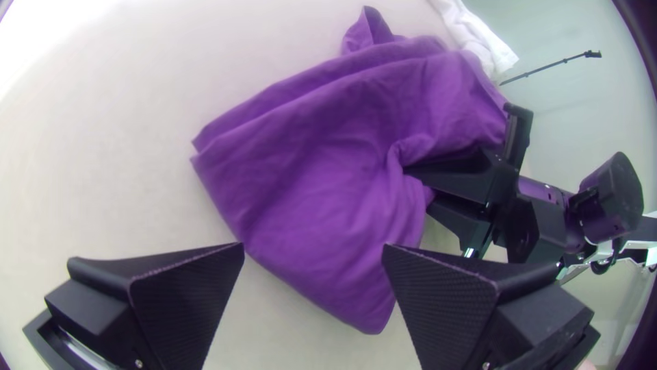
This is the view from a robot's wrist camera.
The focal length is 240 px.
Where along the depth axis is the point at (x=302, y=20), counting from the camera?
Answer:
approximately 179 mm
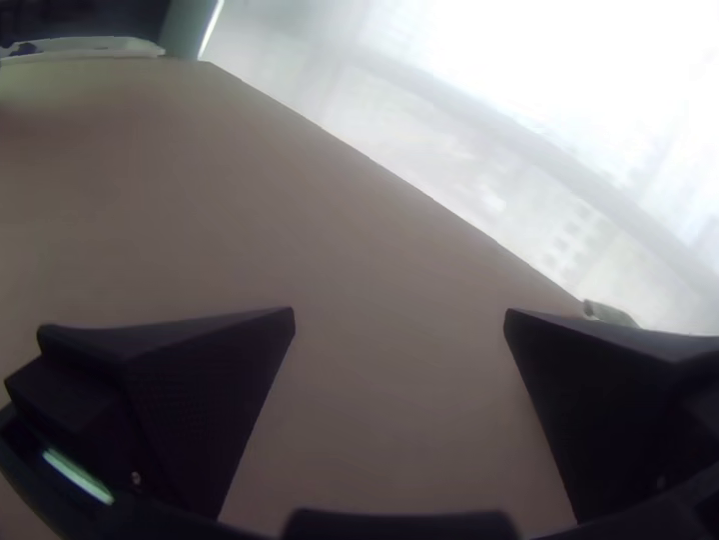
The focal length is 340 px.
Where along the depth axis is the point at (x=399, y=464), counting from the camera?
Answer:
approximately 184 mm
